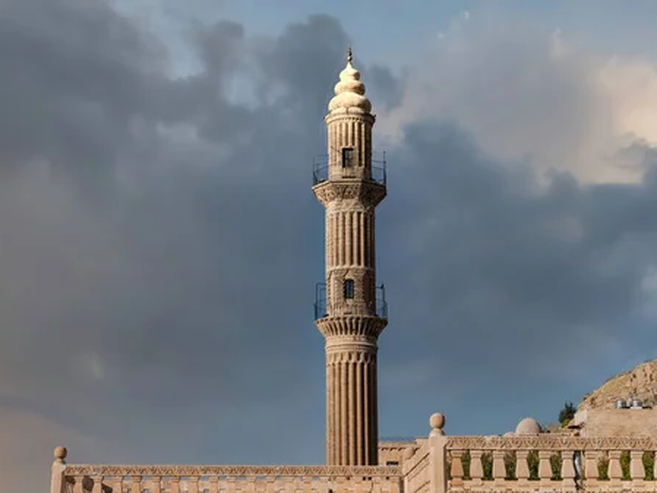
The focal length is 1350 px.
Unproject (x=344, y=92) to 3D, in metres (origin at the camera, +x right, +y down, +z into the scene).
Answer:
(0.51, -4.88, 43.00)

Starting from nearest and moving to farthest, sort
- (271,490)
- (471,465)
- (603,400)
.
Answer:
(471,465) < (271,490) < (603,400)

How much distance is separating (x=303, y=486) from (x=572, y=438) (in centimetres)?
638

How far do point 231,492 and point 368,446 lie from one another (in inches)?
786

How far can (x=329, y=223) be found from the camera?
41.7m

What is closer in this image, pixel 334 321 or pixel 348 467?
pixel 348 467

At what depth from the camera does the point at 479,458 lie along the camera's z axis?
15536mm

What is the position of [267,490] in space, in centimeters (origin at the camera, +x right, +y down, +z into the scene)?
(-93, 370, 2056)

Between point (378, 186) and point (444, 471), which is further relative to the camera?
point (378, 186)

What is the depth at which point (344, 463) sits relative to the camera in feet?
129

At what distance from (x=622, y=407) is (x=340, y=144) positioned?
14.0 m

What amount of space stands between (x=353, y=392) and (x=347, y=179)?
6.51m

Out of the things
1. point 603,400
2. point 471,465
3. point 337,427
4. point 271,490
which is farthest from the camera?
point 603,400

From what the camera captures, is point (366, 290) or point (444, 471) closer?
point (444, 471)

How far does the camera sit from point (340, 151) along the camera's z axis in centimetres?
4216

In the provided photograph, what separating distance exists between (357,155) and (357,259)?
333 centimetres

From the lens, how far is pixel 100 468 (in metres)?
20.1

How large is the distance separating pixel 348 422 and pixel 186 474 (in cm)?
2013

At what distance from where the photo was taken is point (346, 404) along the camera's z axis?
4040 centimetres

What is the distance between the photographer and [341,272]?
135ft

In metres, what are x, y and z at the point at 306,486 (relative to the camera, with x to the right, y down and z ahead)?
(-0.34, 3.70, 20.89)

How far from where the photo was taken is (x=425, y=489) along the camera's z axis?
645 inches

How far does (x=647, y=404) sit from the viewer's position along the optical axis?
1721 inches
